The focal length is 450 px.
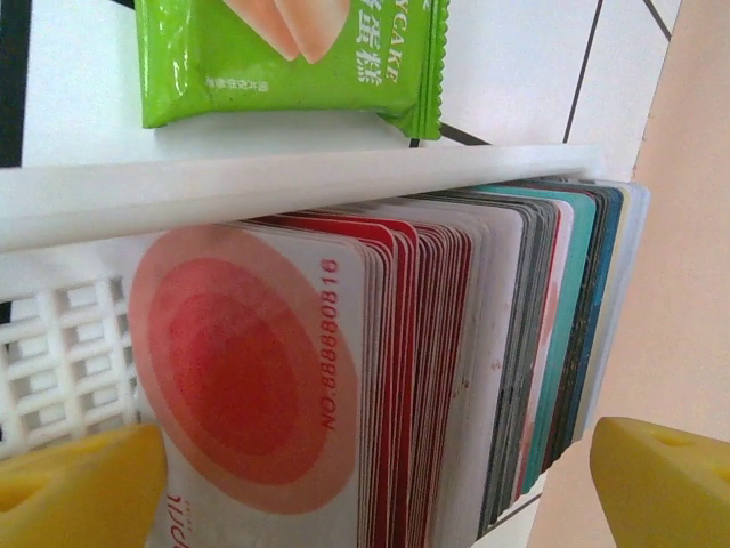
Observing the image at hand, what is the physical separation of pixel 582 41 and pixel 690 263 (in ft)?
0.551

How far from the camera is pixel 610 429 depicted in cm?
8.5

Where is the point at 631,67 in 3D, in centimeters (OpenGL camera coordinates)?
(14.1, 11.1, -23.6)

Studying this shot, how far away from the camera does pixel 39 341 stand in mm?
83

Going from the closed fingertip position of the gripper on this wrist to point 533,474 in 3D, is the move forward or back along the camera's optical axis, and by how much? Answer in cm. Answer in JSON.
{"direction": "forward", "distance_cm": 3.2}

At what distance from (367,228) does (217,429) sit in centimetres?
4.9

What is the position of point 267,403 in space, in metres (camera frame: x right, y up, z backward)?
(-0.016, -0.021, -0.076)

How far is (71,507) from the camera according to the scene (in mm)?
67

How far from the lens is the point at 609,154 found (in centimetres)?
24.4

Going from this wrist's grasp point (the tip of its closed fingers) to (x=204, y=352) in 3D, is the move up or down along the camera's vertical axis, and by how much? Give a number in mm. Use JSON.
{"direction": "up", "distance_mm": 21}

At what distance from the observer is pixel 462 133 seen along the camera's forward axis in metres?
0.156

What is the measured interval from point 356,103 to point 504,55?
0.087 meters

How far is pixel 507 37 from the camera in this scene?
15.9 centimetres

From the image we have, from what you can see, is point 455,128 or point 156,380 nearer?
point 156,380

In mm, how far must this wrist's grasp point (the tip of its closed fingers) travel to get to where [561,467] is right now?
298

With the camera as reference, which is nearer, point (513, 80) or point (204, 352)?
point (204, 352)

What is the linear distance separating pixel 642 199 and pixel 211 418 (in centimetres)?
12.8

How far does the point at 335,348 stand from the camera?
0.218 feet

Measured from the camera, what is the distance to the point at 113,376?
9.3 cm

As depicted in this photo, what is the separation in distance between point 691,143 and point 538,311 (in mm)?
263

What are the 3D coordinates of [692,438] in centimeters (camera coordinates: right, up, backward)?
(5.6, -2.7, -7.6)

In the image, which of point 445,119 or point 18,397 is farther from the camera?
point 445,119

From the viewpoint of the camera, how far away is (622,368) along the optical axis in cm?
30.6

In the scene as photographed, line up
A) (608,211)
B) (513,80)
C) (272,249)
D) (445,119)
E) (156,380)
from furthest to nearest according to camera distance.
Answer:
(513,80) → (445,119) → (608,211) → (156,380) → (272,249)

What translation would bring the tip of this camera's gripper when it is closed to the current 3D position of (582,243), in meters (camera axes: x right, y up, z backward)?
(0.051, 0.043, -0.015)

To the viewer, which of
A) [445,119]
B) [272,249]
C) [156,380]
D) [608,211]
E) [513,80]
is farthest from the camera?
[513,80]
